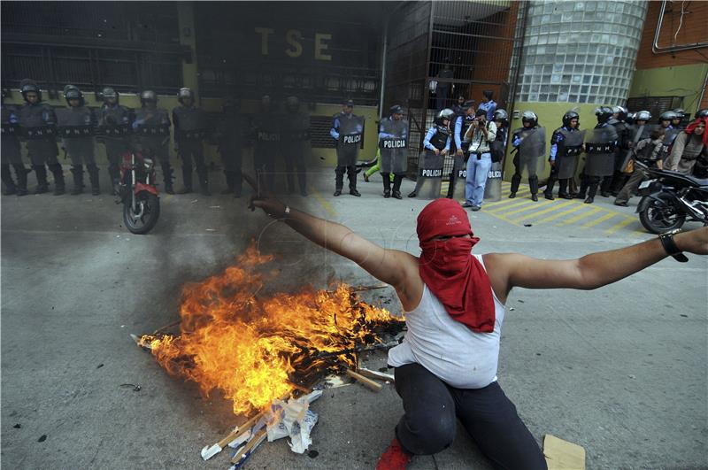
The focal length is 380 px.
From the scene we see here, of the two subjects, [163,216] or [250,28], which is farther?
[163,216]

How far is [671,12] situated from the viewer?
9008 mm

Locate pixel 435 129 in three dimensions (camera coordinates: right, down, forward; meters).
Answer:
(1.61, -2.07, 7.53)

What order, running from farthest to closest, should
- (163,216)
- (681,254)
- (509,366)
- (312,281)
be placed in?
(163,216) > (312,281) > (509,366) > (681,254)

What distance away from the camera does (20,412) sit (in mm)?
2070

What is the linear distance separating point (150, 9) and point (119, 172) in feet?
9.56

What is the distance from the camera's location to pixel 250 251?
119 inches

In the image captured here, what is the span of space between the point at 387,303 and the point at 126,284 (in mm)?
2491

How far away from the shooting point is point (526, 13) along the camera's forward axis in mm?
9289

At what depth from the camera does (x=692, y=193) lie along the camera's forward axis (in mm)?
5402

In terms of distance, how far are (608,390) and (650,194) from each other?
15.7ft

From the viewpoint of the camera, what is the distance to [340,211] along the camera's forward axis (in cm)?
576

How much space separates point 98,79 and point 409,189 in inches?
289

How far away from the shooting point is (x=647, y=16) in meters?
9.57

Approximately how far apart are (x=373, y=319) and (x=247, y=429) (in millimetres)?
1283

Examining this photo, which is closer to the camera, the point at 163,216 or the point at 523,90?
the point at 163,216

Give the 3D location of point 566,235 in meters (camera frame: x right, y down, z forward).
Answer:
(3.21, 0.01, 5.77)

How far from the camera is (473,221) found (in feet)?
20.8

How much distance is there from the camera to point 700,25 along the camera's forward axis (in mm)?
8398

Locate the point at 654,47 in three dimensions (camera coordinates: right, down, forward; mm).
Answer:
(7368, -4601, 9375)

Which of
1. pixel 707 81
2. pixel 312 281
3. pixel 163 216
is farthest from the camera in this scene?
pixel 707 81

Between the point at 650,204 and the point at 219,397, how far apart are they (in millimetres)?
6630

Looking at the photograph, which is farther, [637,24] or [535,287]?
[637,24]
